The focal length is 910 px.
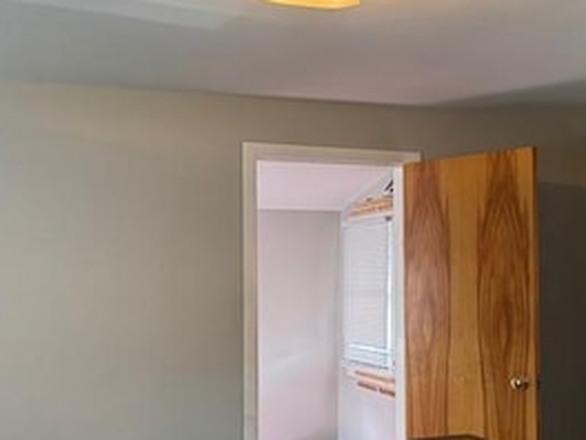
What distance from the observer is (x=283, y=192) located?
224 inches

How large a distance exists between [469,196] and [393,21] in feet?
4.64

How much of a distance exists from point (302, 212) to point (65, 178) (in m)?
2.38

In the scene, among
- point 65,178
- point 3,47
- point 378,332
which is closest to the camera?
point 3,47

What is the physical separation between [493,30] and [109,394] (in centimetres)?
217

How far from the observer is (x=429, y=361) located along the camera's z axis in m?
4.18

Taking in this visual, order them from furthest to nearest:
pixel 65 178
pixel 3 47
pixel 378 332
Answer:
pixel 378 332, pixel 65 178, pixel 3 47

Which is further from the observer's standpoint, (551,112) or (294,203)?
(294,203)

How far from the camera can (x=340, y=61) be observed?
336cm

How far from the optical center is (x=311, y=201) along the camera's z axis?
19.2 feet

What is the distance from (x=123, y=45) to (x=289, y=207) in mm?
2882

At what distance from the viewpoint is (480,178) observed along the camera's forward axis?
400cm

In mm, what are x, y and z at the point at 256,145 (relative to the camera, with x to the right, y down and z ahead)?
(-156, -328, 4088)

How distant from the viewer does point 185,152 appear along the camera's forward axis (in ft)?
13.1

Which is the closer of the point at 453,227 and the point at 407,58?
the point at 407,58

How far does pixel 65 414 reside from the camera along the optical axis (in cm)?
382

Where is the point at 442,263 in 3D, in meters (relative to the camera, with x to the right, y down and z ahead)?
(0.69, 0.20, 4.14)

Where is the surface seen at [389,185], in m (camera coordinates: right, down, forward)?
(0.53, -0.19, 4.91)

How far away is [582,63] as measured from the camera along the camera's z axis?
10.9 ft

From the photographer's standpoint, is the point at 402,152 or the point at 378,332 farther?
the point at 378,332

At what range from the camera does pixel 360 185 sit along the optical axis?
5510 millimetres

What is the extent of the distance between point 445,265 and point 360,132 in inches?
28.9

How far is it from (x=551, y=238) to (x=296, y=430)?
7.42 feet
